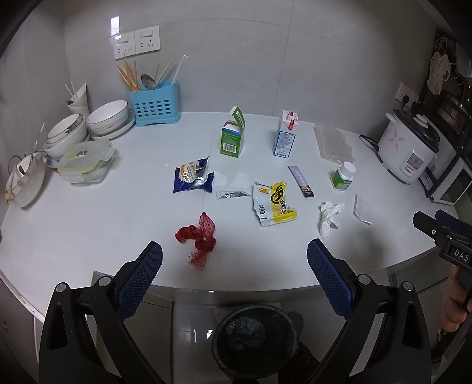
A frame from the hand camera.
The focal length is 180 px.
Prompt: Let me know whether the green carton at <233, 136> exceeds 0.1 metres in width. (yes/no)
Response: No

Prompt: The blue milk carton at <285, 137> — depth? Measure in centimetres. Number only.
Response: 41.4

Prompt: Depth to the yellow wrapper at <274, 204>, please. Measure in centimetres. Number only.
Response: 35.0

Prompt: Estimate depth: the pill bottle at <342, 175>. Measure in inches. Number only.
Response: 14.7

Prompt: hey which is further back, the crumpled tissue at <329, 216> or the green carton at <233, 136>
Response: green carton

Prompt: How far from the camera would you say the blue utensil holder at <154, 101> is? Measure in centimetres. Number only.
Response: 46.2

